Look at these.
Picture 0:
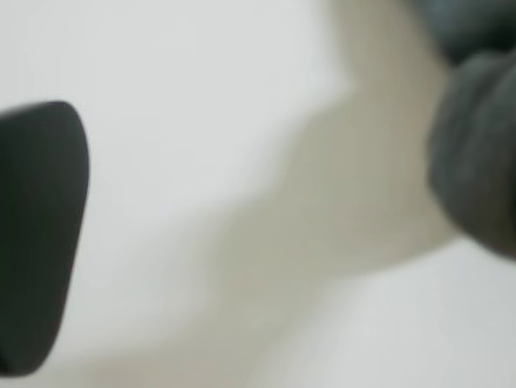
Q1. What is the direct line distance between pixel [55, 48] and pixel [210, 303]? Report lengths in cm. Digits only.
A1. 8

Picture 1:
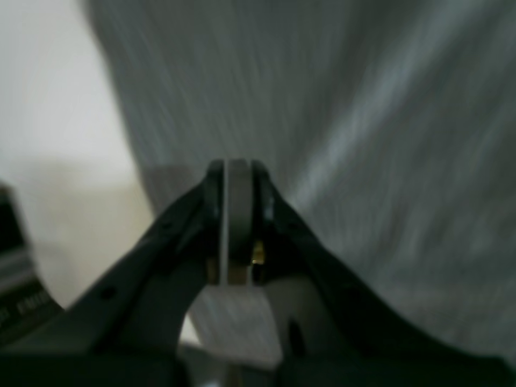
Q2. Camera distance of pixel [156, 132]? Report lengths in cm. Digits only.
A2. 20

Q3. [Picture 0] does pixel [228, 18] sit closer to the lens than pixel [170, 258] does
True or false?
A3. true

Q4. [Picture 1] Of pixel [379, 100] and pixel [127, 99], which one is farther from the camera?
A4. pixel [127, 99]

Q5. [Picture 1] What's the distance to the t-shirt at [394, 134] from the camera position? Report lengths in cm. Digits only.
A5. 14

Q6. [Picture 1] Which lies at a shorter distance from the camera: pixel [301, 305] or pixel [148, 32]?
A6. pixel [301, 305]

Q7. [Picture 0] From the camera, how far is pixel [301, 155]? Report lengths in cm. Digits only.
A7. 16

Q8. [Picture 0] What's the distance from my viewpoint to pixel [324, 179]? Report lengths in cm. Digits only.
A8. 16

